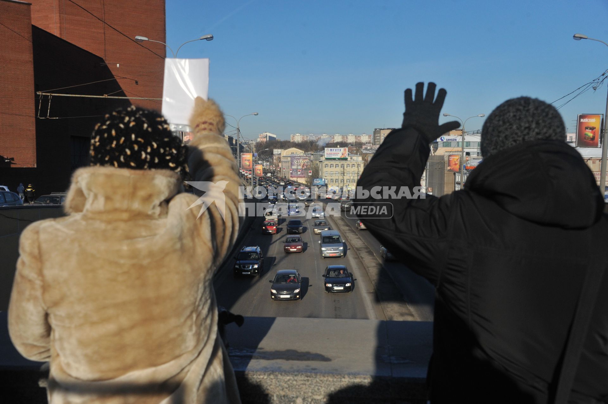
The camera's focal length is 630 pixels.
Measured from the camera, the black glove at (x=426, y=112) is 155 cm away.
The camera is separated from the black knitted hat at (x=136, y=142) by 164 cm.
The distance from the camera to the woman in fur coat at (x=132, y=268) comes out to 155 cm.
Pixel (x=69, y=237) is more remote from the camera than pixel (x=515, y=170) by 20 cm.
Seen from the camera, the fur collar at (x=121, y=191) lies at a depth of 158 cm.
The estimated depth of pixel (x=398, y=171) from the camera is 148 cm.
